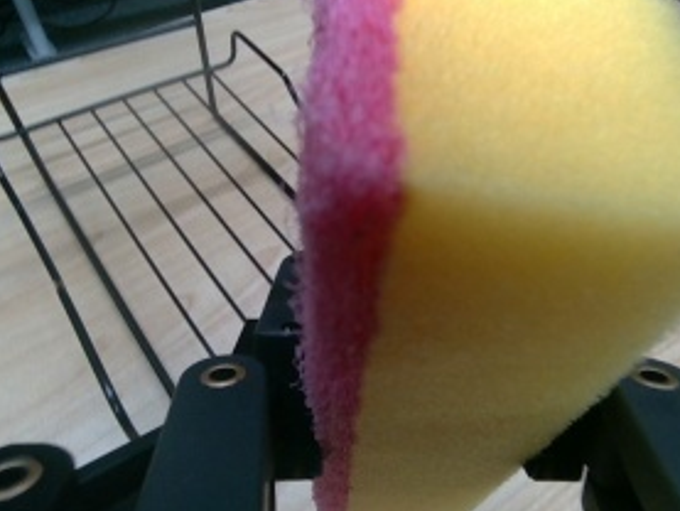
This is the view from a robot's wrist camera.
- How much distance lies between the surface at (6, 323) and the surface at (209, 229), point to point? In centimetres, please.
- About 10.1 cm.
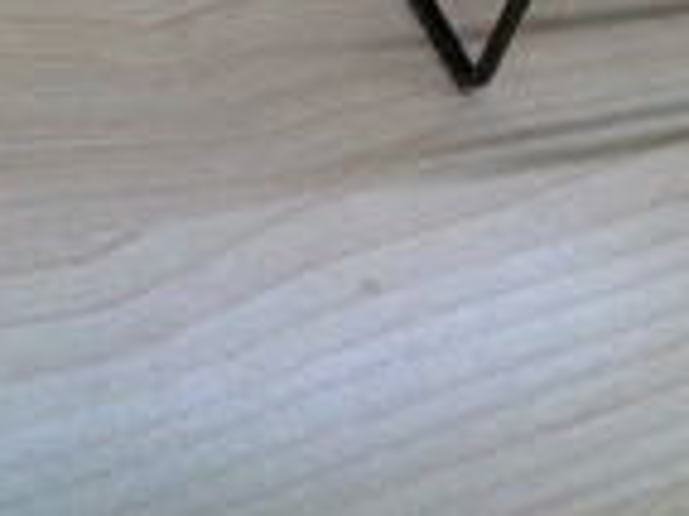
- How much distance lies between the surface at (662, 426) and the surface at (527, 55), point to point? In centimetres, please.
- About 8.8 cm.
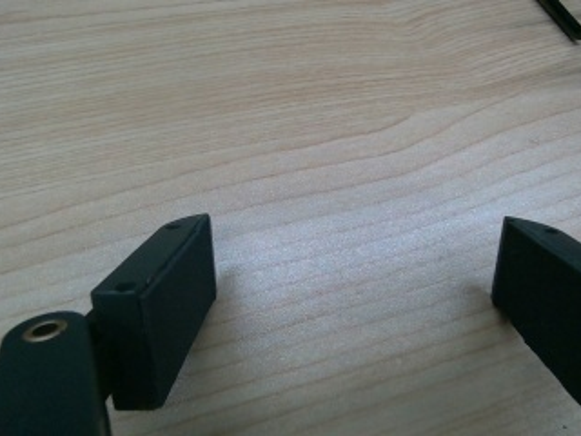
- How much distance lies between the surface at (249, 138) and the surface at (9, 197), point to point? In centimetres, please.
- About 7.4 cm.
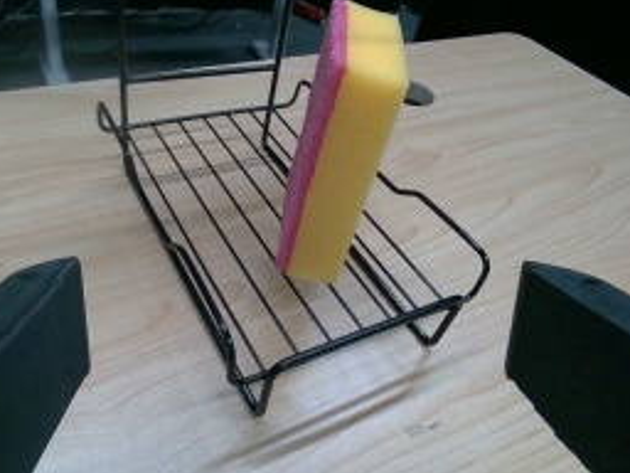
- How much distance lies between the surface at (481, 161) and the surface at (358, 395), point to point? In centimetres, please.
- About 26.0 cm.
